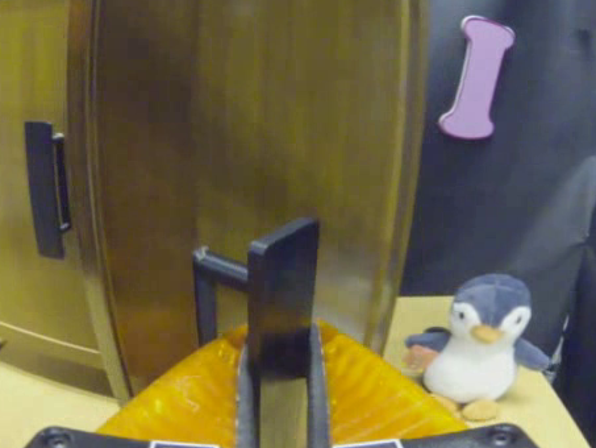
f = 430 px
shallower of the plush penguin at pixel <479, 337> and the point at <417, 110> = The point at <417, 110>.
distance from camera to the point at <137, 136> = 5.4 inches.
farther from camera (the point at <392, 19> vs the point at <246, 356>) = The point at <392, 19>.
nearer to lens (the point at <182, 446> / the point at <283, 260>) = The point at <182, 446>.
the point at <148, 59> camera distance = 5.1 inches.
